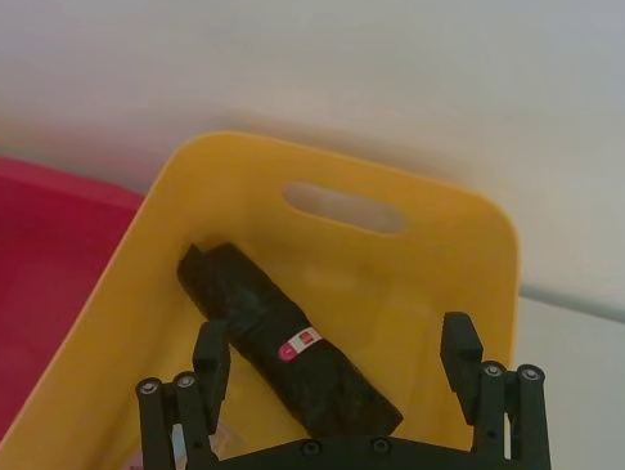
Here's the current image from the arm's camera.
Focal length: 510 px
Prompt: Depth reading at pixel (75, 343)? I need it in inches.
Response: 9.2 inches

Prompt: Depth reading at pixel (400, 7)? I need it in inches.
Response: 8.7 inches

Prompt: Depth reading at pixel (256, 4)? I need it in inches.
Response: 9.6 inches

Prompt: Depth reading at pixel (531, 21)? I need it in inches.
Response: 8.1 inches

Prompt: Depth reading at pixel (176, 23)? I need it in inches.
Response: 10.7 inches

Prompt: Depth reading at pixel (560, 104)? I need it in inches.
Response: 9.4 inches

